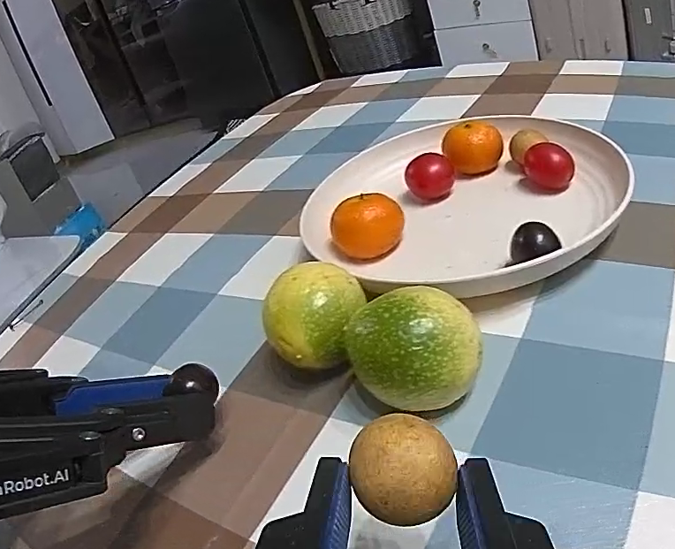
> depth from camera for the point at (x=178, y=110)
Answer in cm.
266.3
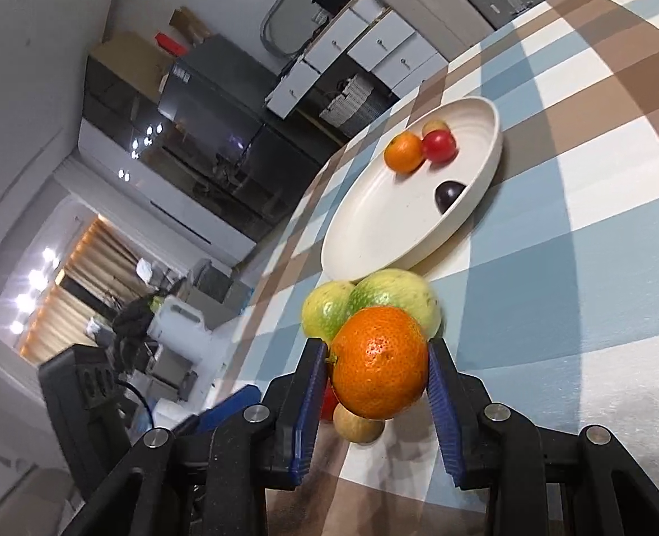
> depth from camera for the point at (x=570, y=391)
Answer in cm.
10.0
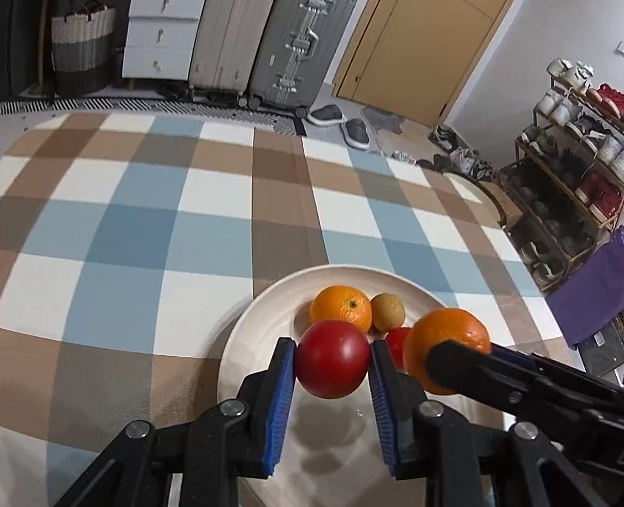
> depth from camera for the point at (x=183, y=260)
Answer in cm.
22.2
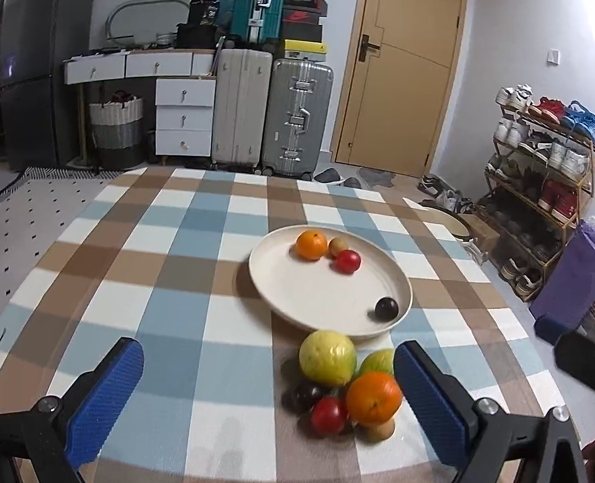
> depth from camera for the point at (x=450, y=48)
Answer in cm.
193.4
